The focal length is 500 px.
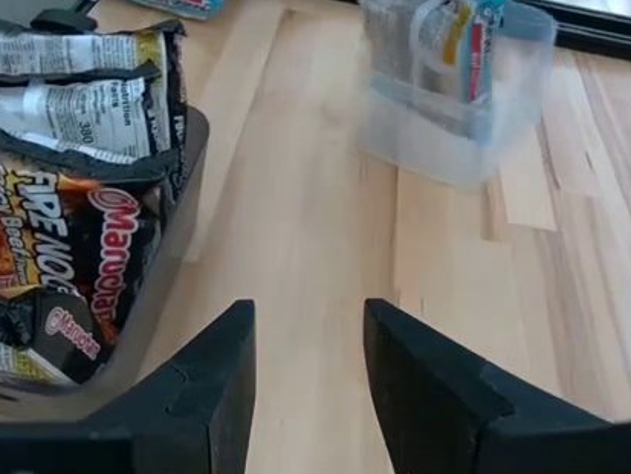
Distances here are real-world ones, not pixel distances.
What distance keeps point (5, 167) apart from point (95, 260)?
0.202 ft

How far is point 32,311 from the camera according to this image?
0.17 m

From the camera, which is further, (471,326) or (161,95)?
(471,326)

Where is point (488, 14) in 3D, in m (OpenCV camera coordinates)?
(0.109, -0.142, 0.325)

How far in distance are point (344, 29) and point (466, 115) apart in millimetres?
240

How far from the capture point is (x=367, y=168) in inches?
16.77

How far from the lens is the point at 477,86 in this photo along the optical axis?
0.36 metres

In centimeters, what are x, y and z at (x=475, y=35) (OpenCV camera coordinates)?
(10.3, -13.1, 33.1)

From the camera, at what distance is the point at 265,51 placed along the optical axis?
506mm

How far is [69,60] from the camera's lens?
0.27 meters

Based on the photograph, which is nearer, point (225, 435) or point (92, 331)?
point (225, 435)

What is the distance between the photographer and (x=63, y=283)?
0.785ft

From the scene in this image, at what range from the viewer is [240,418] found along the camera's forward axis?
79 millimetres

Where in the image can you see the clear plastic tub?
(453, 104)

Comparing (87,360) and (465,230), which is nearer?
(87,360)

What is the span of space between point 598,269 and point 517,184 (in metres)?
0.10

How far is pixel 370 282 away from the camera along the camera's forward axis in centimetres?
35.5

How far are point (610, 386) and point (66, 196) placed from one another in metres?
0.35
